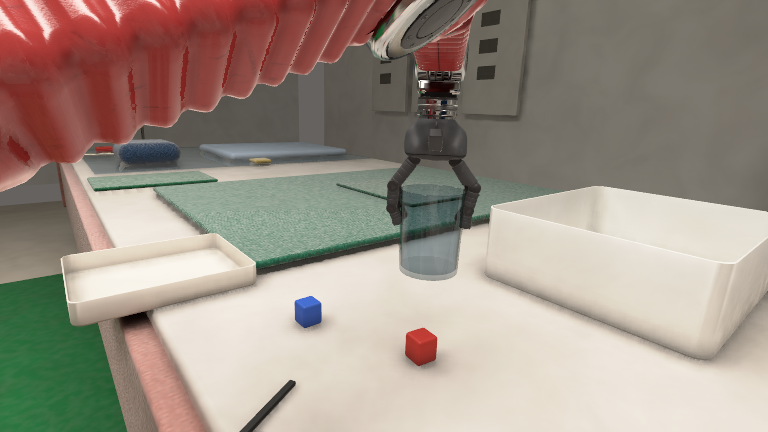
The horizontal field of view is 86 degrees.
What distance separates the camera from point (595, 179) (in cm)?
308.4

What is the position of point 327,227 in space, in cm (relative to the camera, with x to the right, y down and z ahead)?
(-17.9, 3.6, 130.4)

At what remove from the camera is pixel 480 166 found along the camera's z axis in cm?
388.9

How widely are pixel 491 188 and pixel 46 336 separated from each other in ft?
7.992

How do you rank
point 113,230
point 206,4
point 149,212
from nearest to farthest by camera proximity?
point 206,4 → point 113,230 → point 149,212

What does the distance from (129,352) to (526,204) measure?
0.966m

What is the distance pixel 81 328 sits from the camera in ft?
7.345

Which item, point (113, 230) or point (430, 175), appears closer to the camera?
point (113, 230)

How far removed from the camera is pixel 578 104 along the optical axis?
10.197ft

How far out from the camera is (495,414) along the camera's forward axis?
0.566 meters

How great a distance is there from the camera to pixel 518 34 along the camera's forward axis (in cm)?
333.6

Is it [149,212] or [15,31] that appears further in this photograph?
[149,212]

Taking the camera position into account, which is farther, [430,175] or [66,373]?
[430,175]

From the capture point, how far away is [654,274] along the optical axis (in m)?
0.739

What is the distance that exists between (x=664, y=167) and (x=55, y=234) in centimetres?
504.3

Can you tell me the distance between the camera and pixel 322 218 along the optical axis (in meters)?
1.409

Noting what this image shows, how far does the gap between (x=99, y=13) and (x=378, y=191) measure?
5.565 ft

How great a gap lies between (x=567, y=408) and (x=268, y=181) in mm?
1767

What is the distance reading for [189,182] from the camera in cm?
210.5

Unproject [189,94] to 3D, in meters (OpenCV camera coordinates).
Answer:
(-0.092, -0.057, 0.194)

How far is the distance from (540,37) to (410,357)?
3299 mm

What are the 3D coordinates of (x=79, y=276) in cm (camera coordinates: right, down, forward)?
(-70.9, 14.1, 95.7)

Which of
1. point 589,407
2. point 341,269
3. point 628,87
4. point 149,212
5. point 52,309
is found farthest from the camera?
point 628,87
